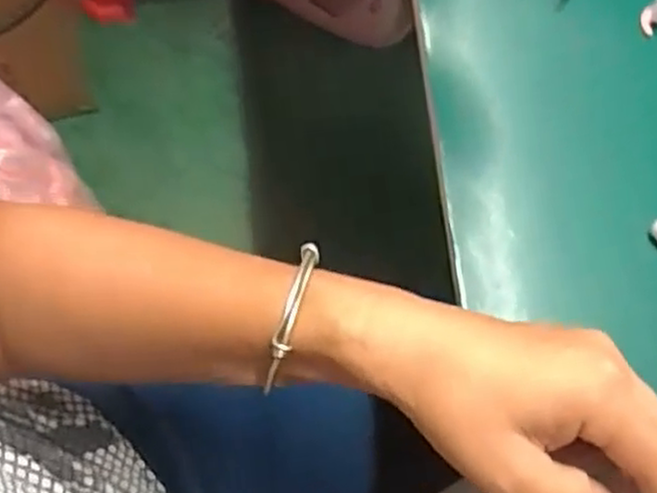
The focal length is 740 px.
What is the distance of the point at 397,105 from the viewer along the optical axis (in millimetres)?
1159

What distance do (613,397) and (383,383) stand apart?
79 mm

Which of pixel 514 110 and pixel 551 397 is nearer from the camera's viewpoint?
pixel 551 397

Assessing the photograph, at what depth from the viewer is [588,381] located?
23.6 centimetres

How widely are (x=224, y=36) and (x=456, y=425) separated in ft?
3.434

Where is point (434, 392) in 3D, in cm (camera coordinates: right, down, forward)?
(3.7, 5.0, 24.6)

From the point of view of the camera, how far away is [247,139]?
1.201 m

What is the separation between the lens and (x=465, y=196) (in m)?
0.343

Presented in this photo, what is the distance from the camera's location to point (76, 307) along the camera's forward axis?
12.15 inches

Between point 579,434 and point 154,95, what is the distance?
108.3cm

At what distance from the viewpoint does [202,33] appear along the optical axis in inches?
47.97

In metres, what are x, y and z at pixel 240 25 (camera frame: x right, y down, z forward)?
(-0.122, -0.326, 1.199)

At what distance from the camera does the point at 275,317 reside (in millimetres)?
278

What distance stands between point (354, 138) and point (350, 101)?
55 mm

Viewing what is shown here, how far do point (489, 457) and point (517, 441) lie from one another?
0.011 m

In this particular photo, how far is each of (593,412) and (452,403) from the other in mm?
48

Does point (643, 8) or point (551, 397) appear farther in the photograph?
point (643, 8)

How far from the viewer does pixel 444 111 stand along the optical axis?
0.356 m

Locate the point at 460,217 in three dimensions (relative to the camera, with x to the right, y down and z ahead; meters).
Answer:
(0.062, -0.012, 0.336)

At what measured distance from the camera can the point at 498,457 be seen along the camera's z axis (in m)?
0.239
